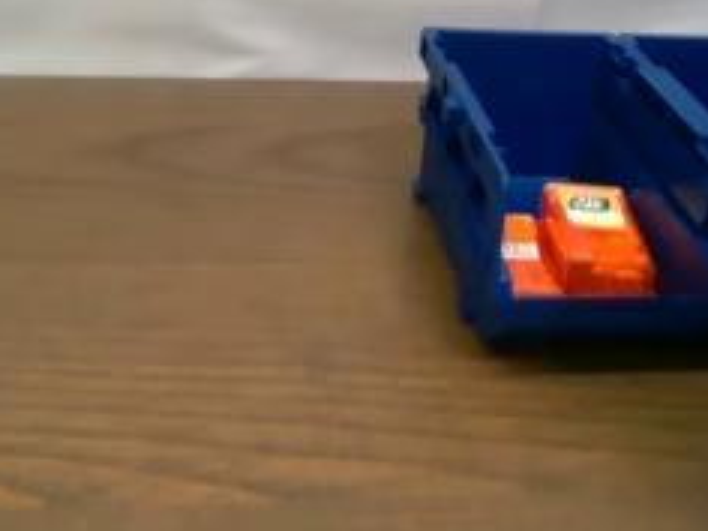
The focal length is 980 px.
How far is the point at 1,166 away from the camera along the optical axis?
489 millimetres

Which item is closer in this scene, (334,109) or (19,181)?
(19,181)

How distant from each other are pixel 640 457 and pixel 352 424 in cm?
10.3

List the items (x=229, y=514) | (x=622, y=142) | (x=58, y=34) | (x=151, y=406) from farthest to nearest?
1. (x=58, y=34)
2. (x=622, y=142)
3. (x=151, y=406)
4. (x=229, y=514)

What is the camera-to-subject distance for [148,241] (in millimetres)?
444

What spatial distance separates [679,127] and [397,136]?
0.183 m

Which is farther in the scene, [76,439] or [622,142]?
[622,142]

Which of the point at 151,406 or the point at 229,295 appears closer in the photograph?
the point at 151,406

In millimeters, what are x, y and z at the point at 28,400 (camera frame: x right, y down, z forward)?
(-119, 49, 349)

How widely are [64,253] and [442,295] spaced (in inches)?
6.68

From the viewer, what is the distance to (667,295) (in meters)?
0.411

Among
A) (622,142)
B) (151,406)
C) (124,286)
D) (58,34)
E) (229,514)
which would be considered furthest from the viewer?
(58,34)

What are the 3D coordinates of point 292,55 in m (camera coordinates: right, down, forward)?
(-0.039, -0.131, 0.601)

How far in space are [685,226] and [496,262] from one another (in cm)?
8.6

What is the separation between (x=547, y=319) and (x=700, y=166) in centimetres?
8.9

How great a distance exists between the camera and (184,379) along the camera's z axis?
1.206 ft

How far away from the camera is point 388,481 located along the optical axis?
0.335 m

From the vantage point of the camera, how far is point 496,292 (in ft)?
1.230

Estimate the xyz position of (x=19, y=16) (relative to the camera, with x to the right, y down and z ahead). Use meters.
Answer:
(-0.201, -0.150, 0.566)

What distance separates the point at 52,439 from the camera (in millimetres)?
335

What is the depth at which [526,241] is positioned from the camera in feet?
1.421

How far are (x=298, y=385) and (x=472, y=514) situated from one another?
8.3 centimetres

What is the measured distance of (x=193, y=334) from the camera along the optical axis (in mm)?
391
